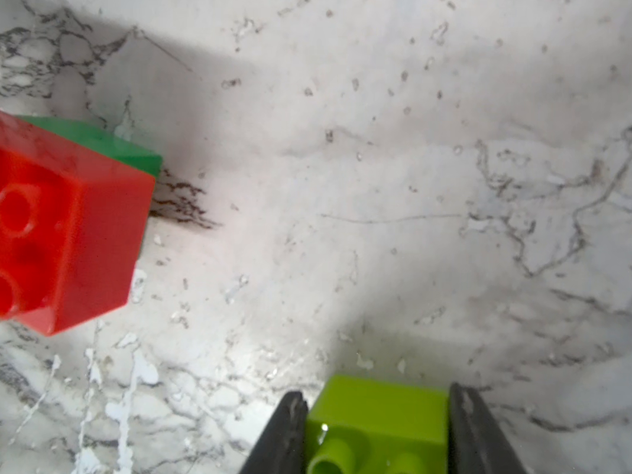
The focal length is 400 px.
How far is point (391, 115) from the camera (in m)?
0.098
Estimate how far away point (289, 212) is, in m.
0.107
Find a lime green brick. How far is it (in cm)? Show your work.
Pixel: (376, 437)
Opposite edges: (306, 461), (446, 462)
Span in pixels = √((446 - 306)² + (462 - 461)²) = 140 px
True span ≈ 2.7 cm
Depth = focal length · true span / span in pixels = 400 · 2.7 / 140 = 7.7 cm
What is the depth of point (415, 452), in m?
0.078
